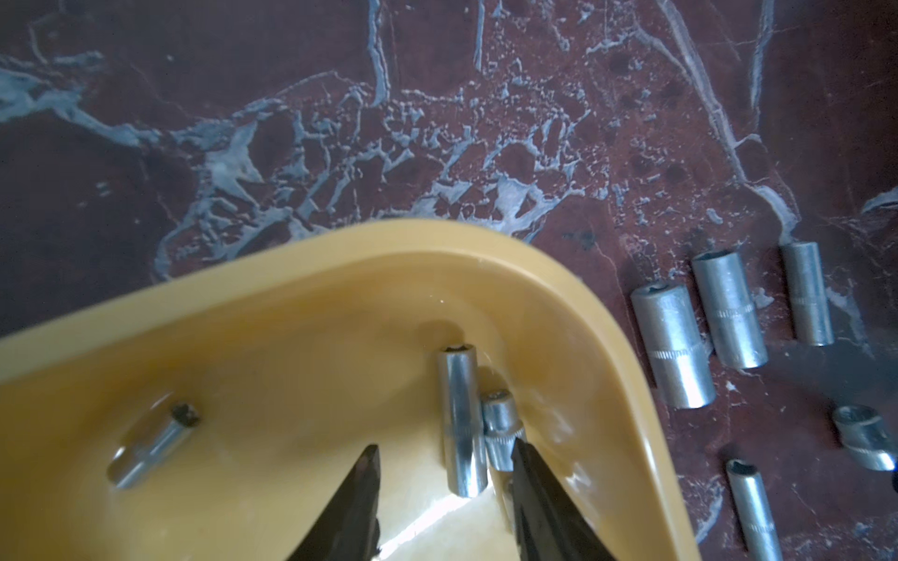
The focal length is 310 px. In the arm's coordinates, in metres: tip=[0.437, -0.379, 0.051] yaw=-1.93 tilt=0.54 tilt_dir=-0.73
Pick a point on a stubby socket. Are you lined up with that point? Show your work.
Stubby socket: pixel (501, 418)
Spot straight below the gripper: (437, 429)
Offset right in the image: about 0.022 m
Offset up in the image: about 0.004 m
Image right, in the arm's axes = (cos(yaw), sin(yaw)) = (cos(-1.93), sin(-1.93)) = (-0.352, -0.936)
Image up, in the arm's axes = (-sin(yaw), cos(yaw)) = (0.936, -0.352)
Move = offset right * image right + offset up * image up = 0.022 * (-0.352, -0.936) + 0.004 * (0.936, -0.352) = (-0.004, -0.022) m
Goal = tip + move = (0.437, -0.379) + (-0.004, -0.022) = (0.433, -0.401) m
Length of the move = sqrt((-0.004)^2 + (-0.022)^2) = 0.022 m
Lined up (within 0.02 m)? 0.022 >= 0.02, so no
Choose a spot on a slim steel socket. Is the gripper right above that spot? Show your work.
Slim steel socket: pixel (458, 413)
Spot straight below the gripper: (437, 429)
Offset right in the image: about 0.007 m
Offset up in the image: about 0.007 m
Image right, in the arm's axes = (cos(yaw), sin(yaw)) = (cos(-1.93), sin(-1.93)) = (-0.352, -0.936)
Image up, in the arm's axes = (-sin(yaw), cos(yaw)) = (0.936, -0.352)
Move = offset right * image right + offset up * image up = 0.007 * (-0.352, -0.936) + 0.007 * (0.936, -0.352) = (0.004, -0.009) m
Goal = tip + move = (0.437, -0.379) + (0.004, -0.009) = (0.441, -0.388) m
Length of the move = sqrt(0.004^2 + (-0.009)^2) = 0.010 m
Lined up (within 0.02 m)? 0.010 < 0.02, so yes
